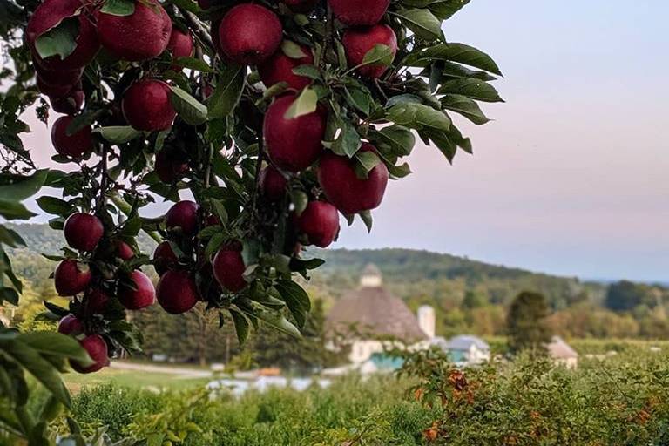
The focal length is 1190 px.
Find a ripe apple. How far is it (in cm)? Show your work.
Location: (293, 135)
Edge pixels: (280, 97), (305, 168)
Size in pixels = √((305 − 280)² + (168 − 97)²) = 75 px
True size ≈ 8.9 cm
Distance = focal length × true size ÷ size in pixels = 1190 × 8.9 ÷ 75 = 141.2 cm
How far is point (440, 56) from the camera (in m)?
1.469
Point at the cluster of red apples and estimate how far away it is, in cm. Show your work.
Location: (97, 284)
Edge pixels: (95, 216), (98, 369)
Size in pixels = √((98 − 95)² + (369 − 216)²) = 153 px
True size ≈ 22.0 cm
Distance = focal length × true size ÷ size in pixels = 1190 × 22.0 ÷ 153 = 171.1 cm
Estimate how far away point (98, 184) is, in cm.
177.0
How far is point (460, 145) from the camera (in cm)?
147.1
